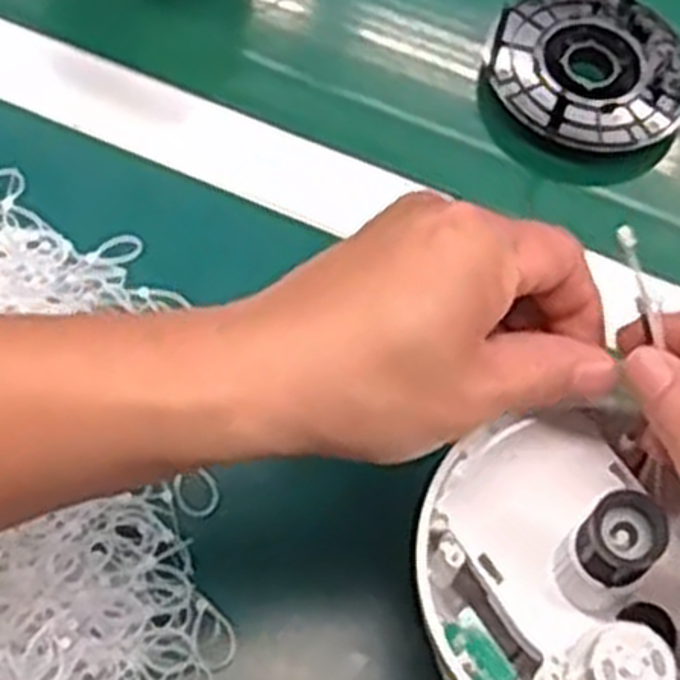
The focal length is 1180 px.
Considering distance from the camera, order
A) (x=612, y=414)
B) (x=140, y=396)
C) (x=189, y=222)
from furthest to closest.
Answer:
(x=189, y=222) > (x=612, y=414) > (x=140, y=396)

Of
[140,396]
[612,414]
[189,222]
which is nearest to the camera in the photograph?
[140,396]

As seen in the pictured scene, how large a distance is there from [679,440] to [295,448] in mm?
116

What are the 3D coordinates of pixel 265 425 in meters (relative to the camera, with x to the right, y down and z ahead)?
(-0.021, 0.023, 0.343)

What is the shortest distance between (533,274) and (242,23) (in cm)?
29.8

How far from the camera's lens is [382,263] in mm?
354

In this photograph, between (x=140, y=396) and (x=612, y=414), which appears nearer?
(x=140, y=396)

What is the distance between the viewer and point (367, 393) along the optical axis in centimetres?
34.6

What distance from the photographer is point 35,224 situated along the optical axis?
0.516 m

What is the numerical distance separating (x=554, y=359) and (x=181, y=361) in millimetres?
121

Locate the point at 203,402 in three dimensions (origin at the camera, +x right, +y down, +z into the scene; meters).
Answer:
(-0.038, 0.017, 0.336)

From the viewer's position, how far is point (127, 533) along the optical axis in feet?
1.504

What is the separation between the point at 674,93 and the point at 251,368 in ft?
1.024

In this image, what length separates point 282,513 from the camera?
21.14 inches

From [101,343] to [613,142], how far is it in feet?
0.982

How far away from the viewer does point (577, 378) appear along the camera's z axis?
38.6cm

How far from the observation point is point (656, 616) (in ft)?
1.284

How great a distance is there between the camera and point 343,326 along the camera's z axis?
34.6 cm

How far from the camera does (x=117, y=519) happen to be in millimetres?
460

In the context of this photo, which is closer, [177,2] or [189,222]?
[189,222]

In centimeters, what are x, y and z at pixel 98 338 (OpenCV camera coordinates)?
(-7.0, -0.1, 34.8)

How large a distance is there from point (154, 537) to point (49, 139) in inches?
8.05

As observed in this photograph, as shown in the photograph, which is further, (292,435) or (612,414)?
(612,414)
